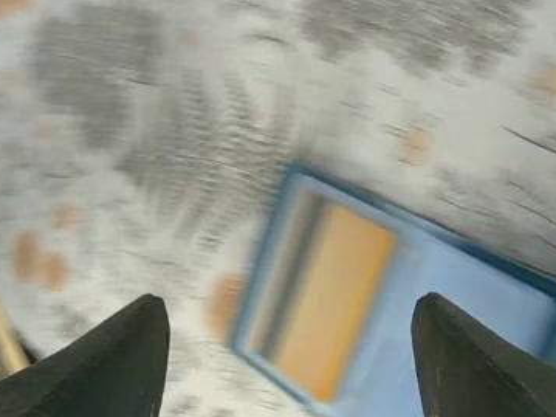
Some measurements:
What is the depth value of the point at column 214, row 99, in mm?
about 373 millimeters
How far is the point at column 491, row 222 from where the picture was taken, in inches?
about 10.4 inches
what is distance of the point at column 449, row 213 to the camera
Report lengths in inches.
about 10.9 inches
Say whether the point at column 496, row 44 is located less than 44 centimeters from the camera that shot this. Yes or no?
yes
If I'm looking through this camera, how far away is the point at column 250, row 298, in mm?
about 334 millimeters
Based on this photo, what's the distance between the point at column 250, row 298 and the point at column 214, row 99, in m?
about 0.114 meters
